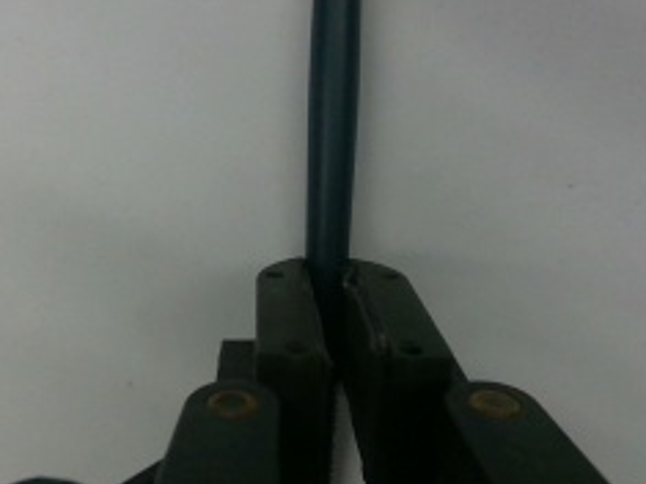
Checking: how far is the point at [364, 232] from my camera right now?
10.3 centimeters
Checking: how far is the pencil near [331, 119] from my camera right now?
8.7 centimeters
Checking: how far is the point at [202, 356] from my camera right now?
10.9 centimeters
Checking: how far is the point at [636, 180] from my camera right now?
10.5 centimeters
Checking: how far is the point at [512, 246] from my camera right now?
10.6 centimeters
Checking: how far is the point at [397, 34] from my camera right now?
10.0 centimeters
